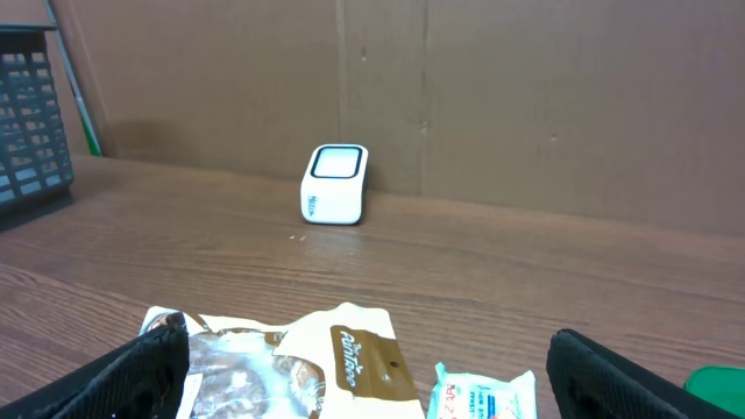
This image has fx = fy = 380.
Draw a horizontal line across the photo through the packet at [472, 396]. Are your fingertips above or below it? above
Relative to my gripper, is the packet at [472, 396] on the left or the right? right
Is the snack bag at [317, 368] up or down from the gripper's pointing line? down
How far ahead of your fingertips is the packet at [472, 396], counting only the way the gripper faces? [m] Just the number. 0.111
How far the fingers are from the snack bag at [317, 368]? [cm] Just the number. 21.1
